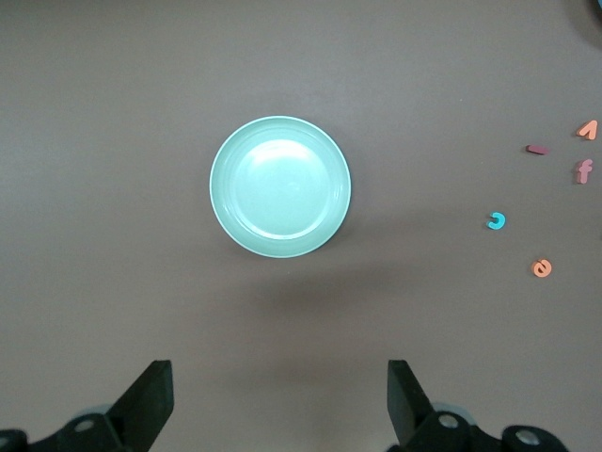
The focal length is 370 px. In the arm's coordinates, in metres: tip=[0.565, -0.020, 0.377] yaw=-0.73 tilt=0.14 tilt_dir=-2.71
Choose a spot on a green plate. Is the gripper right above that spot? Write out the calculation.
Green plate: at (280, 186)
Where the gripper would land: (310, 217)
Gap right in the picture ≈ -0.043 m
Gap up in the picture ≈ 0.045 m
Picture right, in the arm's axes = (cos(yaw), sin(yaw)) = (cos(-0.73), sin(-0.73)) = (0.745, -0.667)
Picture up, in the arm's axes = (-sin(yaw), cos(yaw)) = (0.667, 0.745)
Move = gap right · picture right + gap up · picture up = -0.043 · (0.745, -0.667) + 0.045 · (0.667, 0.745) = (-0.002, 0.062) m
Goal = tip + move = (0.565, -0.020) + (-0.002, 0.062) = (0.563, 0.042) m
Length of the move = √((-0.002)² + 0.062²) = 0.062 m
Lined up (within 0.02 m)? 0.062 ≥ 0.02, so no
